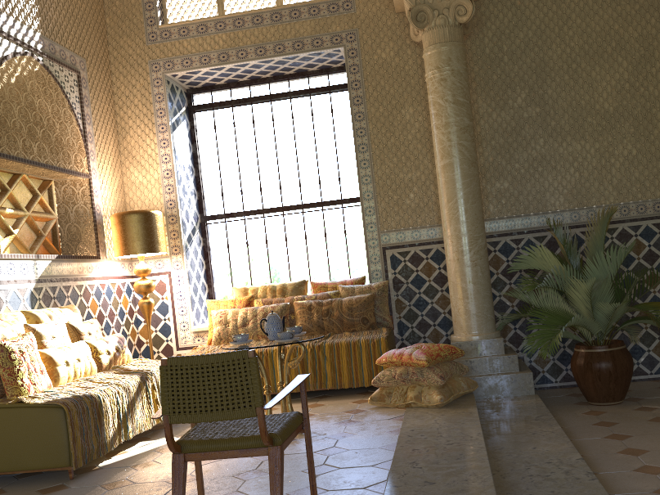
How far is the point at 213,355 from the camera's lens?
4463 mm

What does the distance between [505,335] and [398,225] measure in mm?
2230

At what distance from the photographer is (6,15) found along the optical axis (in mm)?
8784

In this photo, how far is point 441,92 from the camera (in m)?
9.77

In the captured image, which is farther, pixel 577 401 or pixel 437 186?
pixel 437 186

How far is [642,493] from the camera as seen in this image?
18.3 feet

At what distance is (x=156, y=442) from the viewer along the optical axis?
7885 mm

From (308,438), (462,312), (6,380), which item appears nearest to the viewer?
(308,438)

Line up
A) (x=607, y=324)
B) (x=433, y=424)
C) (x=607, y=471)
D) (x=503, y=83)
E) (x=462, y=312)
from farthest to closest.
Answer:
(x=503, y=83)
(x=462, y=312)
(x=607, y=324)
(x=433, y=424)
(x=607, y=471)

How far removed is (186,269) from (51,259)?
2510mm

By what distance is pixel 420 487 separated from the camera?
5.21 m

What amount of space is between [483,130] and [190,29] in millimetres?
4724

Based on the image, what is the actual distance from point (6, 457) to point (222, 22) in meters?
7.17

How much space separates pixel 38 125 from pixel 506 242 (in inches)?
255

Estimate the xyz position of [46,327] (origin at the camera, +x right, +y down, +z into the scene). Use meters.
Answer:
(-3.06, 0.87, 7.87)

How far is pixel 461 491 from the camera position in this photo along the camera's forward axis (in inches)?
197

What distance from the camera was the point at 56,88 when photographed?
9.71 metres

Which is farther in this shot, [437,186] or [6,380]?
[437,186]

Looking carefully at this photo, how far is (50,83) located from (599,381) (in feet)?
26.0

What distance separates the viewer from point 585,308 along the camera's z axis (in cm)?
867

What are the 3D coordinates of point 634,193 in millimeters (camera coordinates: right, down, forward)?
(4316, -765, 10208)

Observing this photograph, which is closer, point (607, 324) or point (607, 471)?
point (607, 471)

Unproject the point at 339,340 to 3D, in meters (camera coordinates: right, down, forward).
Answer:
(0.13, 1.24, 9.59)
